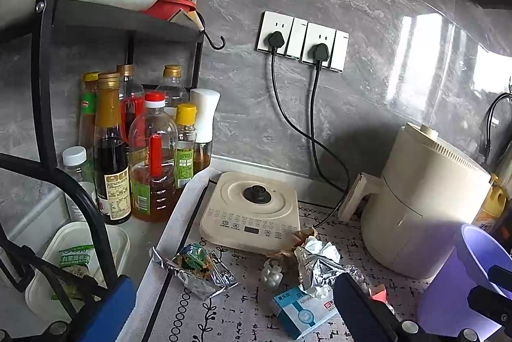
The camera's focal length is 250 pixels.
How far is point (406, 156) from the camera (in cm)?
34.6
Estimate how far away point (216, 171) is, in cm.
57.1
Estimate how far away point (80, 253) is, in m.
0.292
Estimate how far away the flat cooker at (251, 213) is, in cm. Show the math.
Actual size ≈ 17.4 cm
Endpoints: (207, 203), (300, 224)
Size in the image = √((300 - 207)² + (224 - 203)²) = 95 px
Distance from the camera = focal length × actual size / size in the image = 250 × 17.4 / 95 = 45.8 cm
